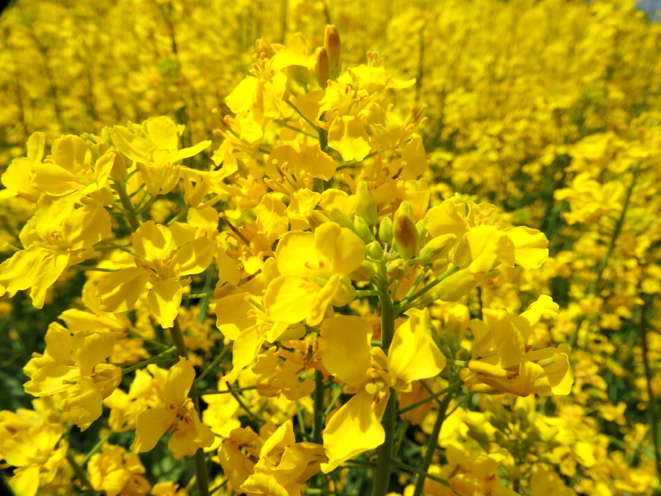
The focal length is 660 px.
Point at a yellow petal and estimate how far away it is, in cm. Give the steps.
Location: (352, 431)
Edges: (323, 472), (373, 396)
Apparent size = √((373 - 323)² + (472 - 396)²) = 91 px
True size ≈ 1.0 cm
Distance = focal length · true size / apparent size = 660 · 1.0 / 91 = 7.3 cm
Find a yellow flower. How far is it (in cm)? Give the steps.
Location: (371, 377)
Edges: (323, 471), (410, 310)
Apparent size = √((410 - 323)² + (471 - 310)²) = 183 px
True size ≈ 2.1 cm
Distance = focal length · true size / apparent size = 660 · 2.1 / 183 = 7.6 cm
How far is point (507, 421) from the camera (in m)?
0.114
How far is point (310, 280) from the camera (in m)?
0.077
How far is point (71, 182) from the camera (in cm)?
9.0
